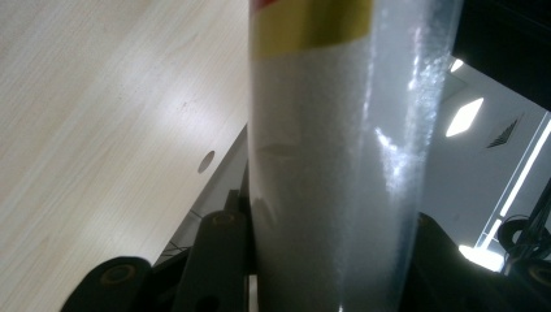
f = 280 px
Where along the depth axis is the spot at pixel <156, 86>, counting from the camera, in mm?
263 mm
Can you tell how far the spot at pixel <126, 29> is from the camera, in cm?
20.0 cm
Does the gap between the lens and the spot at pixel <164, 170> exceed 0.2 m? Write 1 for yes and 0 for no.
1
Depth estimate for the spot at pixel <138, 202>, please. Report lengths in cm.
34.1 cm
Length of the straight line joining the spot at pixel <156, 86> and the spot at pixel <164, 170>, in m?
0.133 m
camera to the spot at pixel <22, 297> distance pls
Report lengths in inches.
9.5 in
